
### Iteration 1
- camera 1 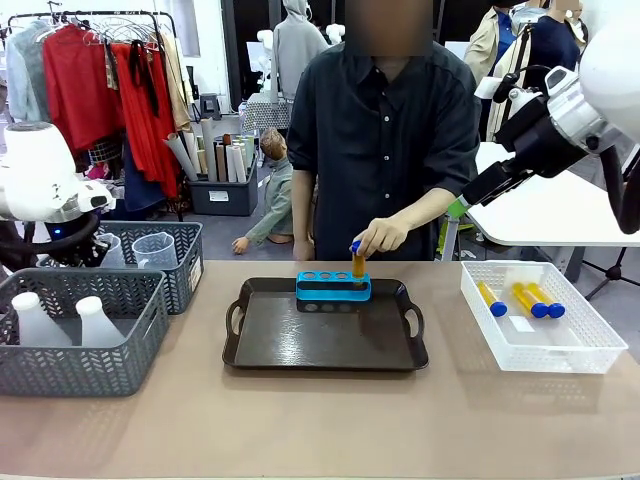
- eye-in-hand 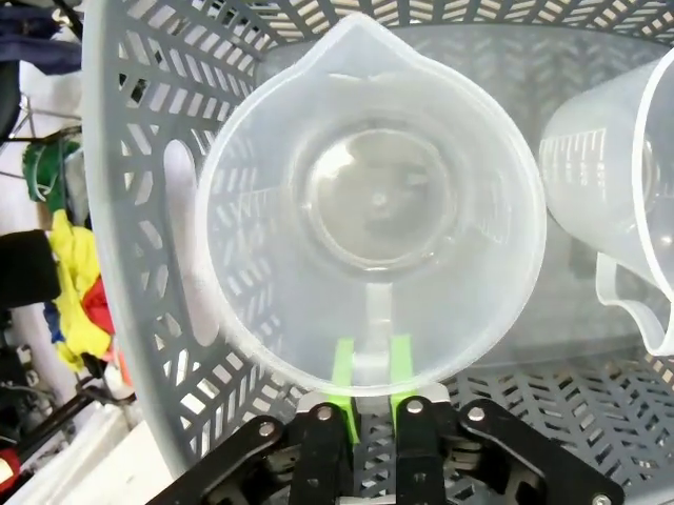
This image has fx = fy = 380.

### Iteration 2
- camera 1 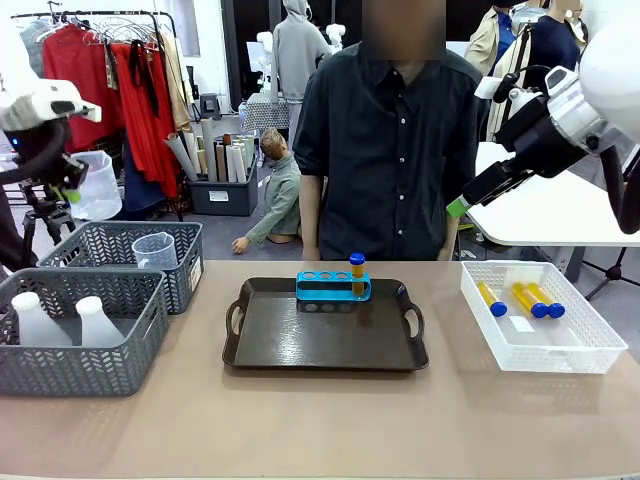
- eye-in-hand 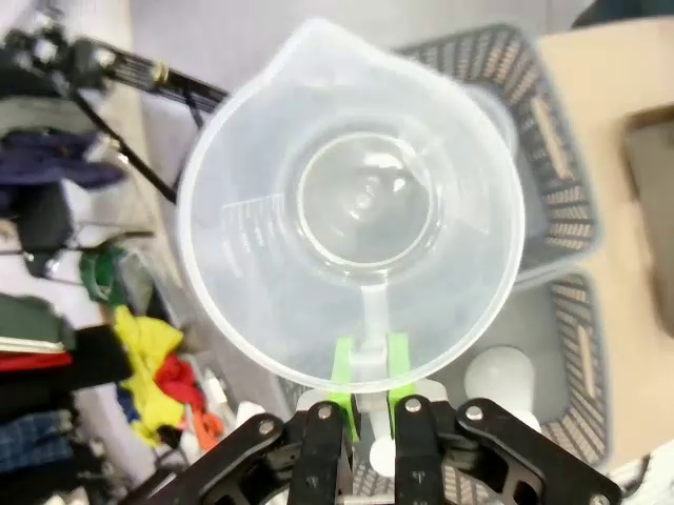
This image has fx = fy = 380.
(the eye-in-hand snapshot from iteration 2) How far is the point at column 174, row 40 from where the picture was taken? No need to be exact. approximately 58 inches

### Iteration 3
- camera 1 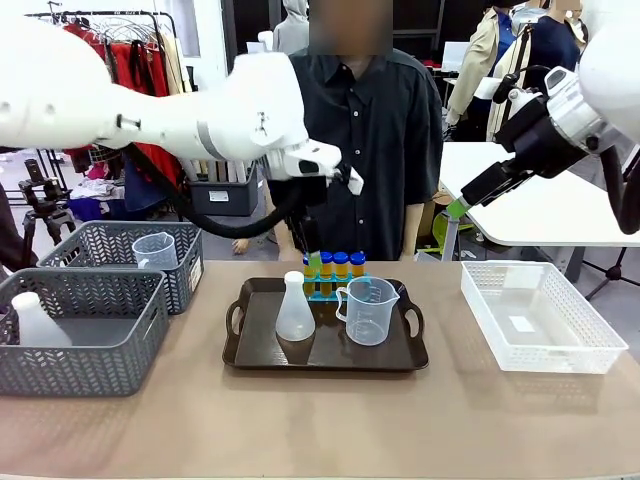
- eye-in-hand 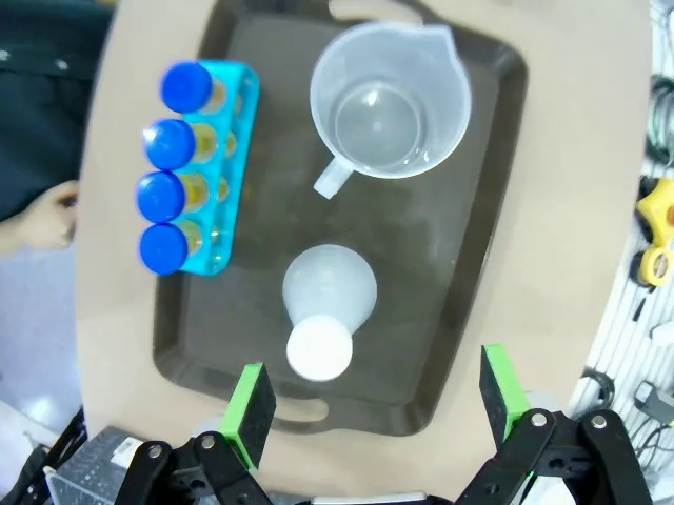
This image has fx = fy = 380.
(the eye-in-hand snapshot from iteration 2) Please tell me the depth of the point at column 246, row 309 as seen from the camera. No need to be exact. approximately 5 inches
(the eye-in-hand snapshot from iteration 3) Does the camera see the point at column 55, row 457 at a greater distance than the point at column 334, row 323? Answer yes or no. yes
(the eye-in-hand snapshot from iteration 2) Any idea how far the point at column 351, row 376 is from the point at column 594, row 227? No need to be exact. approximately 11 inches
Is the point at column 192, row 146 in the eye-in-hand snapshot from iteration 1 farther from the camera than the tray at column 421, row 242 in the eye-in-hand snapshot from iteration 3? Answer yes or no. no
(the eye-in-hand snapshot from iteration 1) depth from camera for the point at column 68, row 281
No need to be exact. approximately 41 inches
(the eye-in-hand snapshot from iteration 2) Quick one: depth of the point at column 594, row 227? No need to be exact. approximately 11 inches
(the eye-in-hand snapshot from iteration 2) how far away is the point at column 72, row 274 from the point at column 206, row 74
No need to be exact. approximately 45 inches
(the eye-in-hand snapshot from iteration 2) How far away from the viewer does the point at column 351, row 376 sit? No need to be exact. approximately 5 inches
